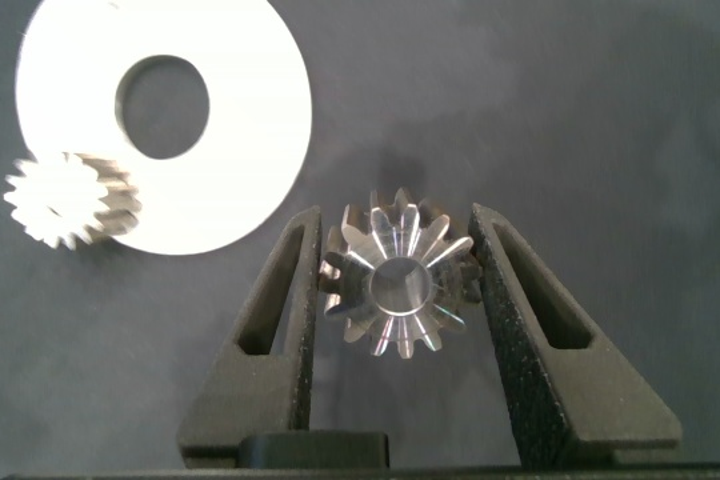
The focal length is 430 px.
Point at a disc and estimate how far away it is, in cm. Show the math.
Pixel: (246, 120)
Endpoints: (20, 127), (311, 127)
Span in pixels = 311 - 20 = 291 px
Physical span ≈ 14.1 cm
Depth = focal length * physical span / span in pixels = 430 * 14.1 / 291 = 20.8 cm
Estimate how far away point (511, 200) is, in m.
0.207
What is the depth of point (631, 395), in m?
0.068
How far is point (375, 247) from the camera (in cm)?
10.7
